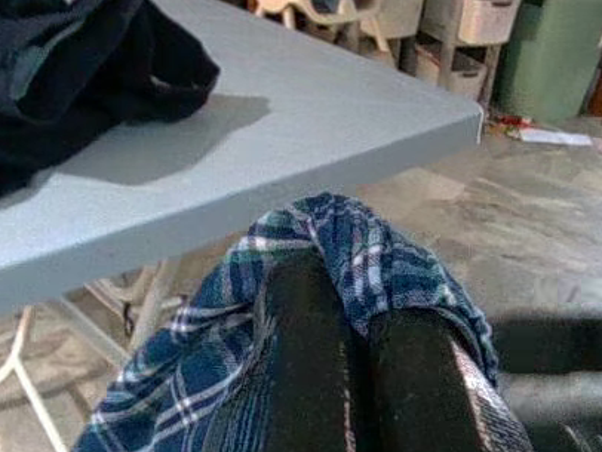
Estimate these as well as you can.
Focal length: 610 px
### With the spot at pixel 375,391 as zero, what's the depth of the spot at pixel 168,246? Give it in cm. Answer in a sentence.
Relative to the camera, the spot at pixel 168,246 is deeper than the spot at pixel 375,391 by 42.1 centimeters.

